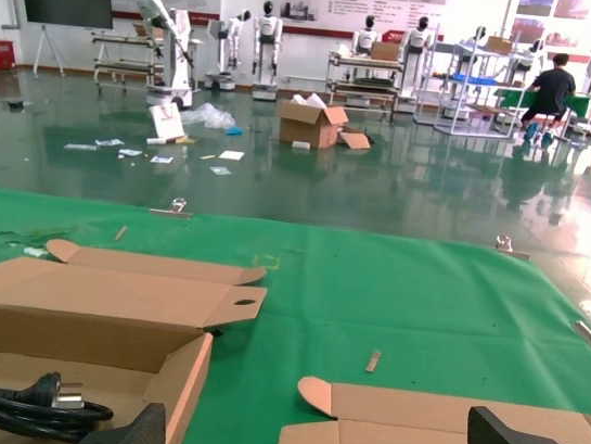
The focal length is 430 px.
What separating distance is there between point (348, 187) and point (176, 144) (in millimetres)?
1613

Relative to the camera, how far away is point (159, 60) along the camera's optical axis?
209.72 inches

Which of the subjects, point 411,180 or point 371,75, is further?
point 371,75

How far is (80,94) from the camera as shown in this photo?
16.675 ft

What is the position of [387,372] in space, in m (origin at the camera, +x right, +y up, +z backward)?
(0.094, -0.153, -0.428)

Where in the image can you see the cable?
(17, 401)

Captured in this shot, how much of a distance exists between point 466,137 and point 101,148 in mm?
3840

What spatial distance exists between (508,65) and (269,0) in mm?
3137

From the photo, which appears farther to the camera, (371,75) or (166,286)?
(371,75)

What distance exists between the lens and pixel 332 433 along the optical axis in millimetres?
339

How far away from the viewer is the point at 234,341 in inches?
17.88

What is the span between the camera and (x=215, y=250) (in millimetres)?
638

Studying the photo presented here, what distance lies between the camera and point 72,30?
5655 mm

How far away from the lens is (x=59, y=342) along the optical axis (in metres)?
0.395

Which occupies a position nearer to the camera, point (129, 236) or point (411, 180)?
point (129, 236)

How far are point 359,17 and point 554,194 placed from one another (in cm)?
346.7

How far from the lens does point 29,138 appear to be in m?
3.563

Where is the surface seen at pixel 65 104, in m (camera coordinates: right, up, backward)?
(-2.509, 1.278, -4.615)
